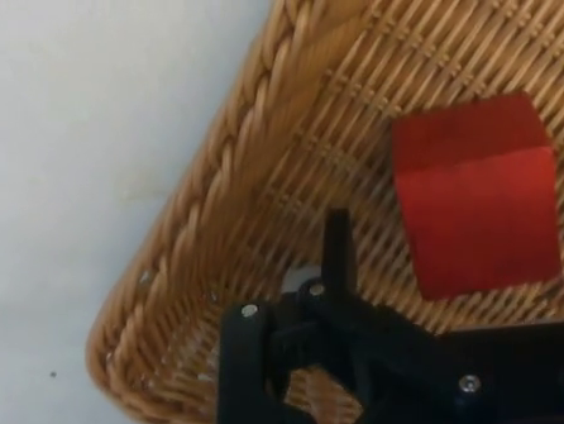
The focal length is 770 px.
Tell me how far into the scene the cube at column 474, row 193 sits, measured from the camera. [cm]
Approximately 23.8 cm.
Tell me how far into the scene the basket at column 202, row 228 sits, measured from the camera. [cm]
Approximately 25.5 cm.
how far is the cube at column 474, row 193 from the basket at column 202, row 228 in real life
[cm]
It's about 9.0 cm.
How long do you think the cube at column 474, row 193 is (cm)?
Roughly 6.7 cm at its longest.
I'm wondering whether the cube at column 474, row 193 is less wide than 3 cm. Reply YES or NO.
NO
